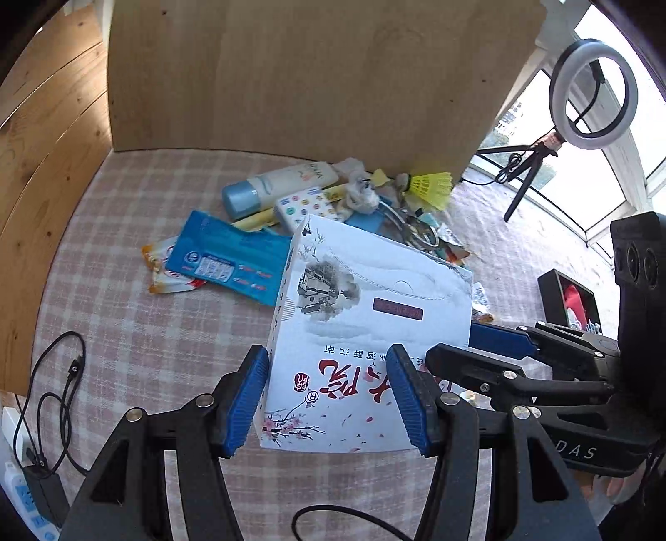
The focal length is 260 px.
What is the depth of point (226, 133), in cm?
27.2
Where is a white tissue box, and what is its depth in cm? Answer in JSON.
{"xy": [366, 329], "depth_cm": 12.2}
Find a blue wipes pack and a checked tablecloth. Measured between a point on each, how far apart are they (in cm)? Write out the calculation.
Blue wipes pack: at (227, 258), depth ≈ 22.7 cm
Checked tablecloth: at (137, 333), depth ≈ 18.3 cm
Difference in the image plane ≈ 10.5 cm
Depth difference = 22.7 − 18.3 = 4.4 cm
Distance = √(difference in the image plane² + depth difference²) = √(10.5² + 4.4²) = 11.4 cm
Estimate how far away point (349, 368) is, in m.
0.116
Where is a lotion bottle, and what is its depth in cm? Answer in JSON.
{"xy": [279, 185], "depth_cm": 25.4}
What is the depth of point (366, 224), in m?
0.293
